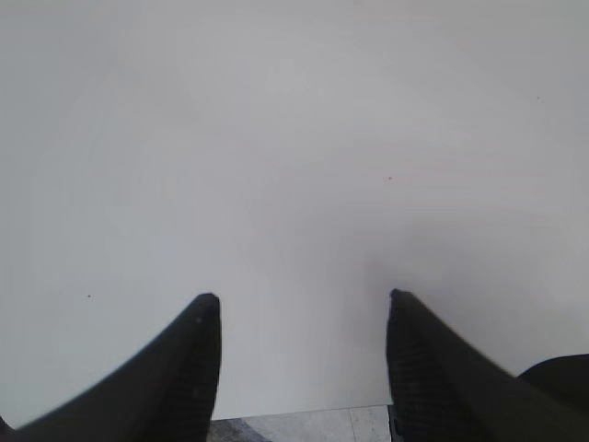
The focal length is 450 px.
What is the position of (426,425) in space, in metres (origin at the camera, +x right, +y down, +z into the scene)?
(0.026, 0.044, 0.091)

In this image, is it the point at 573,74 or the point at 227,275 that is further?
the point at 227,275

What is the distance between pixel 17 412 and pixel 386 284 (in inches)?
12.81

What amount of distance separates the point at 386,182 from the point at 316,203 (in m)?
0.05

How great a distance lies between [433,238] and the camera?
31.3 cm

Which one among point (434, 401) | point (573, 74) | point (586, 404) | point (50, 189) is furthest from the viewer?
point (50, 189)

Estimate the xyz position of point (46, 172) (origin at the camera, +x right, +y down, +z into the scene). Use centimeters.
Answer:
(-19.0, -2.6, 34.9)

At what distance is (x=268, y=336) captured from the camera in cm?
34.0

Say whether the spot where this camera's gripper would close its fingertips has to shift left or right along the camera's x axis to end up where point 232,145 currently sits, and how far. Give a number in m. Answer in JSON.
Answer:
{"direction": "left", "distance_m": 0.047}

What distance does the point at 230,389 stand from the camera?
0.35 metres

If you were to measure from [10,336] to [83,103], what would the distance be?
0.658 ft

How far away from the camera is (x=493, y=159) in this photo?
30.0cm

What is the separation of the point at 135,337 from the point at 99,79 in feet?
0.65

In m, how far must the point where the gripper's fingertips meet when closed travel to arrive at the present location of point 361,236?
0.20

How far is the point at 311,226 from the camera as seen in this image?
1.062ft

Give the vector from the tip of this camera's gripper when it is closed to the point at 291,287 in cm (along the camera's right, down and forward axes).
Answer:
(-0.5, 2.8, 21.2)

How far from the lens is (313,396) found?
1.117ft

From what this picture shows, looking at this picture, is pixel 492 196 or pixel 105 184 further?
pixel 105 184

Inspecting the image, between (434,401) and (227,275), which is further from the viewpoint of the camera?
(227,275)

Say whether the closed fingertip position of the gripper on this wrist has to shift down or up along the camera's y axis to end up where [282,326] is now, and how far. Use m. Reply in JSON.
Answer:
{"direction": "down", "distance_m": 0.058}

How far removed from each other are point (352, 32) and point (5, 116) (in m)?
0.27

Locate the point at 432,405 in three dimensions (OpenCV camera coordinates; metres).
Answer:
(0.026, 0.038, 0.087)

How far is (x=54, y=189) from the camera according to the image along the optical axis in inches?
13.77

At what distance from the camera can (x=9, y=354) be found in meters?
0.38

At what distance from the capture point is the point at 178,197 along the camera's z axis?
1.102 feet

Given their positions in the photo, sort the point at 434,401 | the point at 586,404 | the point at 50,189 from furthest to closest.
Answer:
the point at 50,189 → the point at 586,404 → the point at 434,401

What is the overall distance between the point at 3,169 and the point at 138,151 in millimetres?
113
